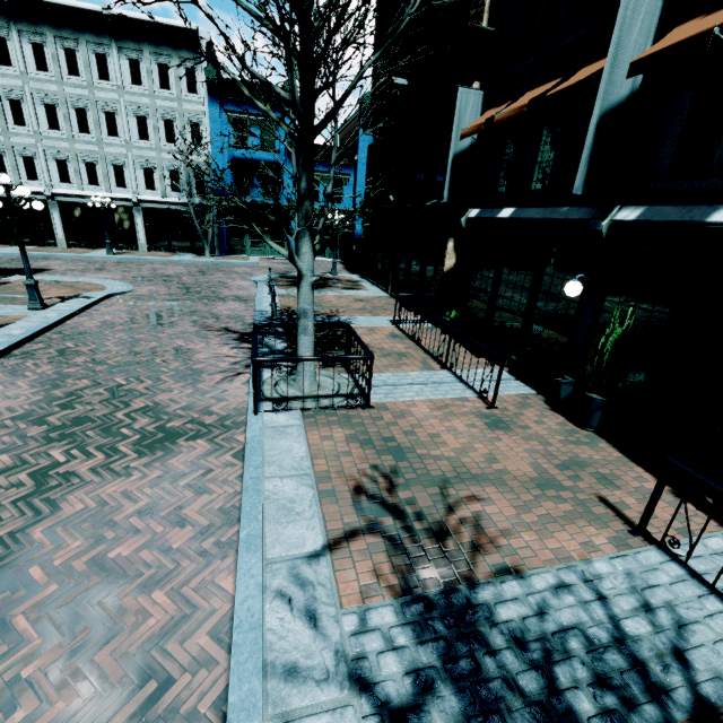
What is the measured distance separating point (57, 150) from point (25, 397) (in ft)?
84.0

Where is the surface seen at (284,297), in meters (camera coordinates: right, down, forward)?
(-3.22, -2.66, 15.05)

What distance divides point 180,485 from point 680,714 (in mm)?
5191

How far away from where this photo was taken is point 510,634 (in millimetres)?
3086

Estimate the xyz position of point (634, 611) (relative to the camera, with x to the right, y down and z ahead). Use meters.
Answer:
(2.53, 2.32, 3.35)

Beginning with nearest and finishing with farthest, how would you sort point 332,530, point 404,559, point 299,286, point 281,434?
1. point 404,559
2. point 332,530
3. point 281,434
4. point 299,286

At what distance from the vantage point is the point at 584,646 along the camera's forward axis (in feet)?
9.96

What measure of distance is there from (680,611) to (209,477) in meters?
5.29

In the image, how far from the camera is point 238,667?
272 cm

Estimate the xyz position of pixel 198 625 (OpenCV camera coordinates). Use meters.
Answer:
(-1.41, 2.28, 3.12)

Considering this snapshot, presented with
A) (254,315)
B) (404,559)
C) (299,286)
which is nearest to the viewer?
(404,559)

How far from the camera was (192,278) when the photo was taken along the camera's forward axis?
18375mm

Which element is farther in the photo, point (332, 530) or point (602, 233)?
point (602, 233)

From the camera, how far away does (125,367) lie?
311 inches

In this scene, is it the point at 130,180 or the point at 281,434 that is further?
the point at 130,180

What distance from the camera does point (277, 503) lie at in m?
4.30

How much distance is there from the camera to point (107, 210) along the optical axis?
2603cm

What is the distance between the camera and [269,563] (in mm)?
3559

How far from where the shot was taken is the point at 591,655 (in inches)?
117

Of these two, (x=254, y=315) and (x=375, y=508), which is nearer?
(x=375, y=508)

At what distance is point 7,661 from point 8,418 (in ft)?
14.6

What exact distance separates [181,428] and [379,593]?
13.5 ft

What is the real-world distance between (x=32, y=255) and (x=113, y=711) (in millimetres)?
27535
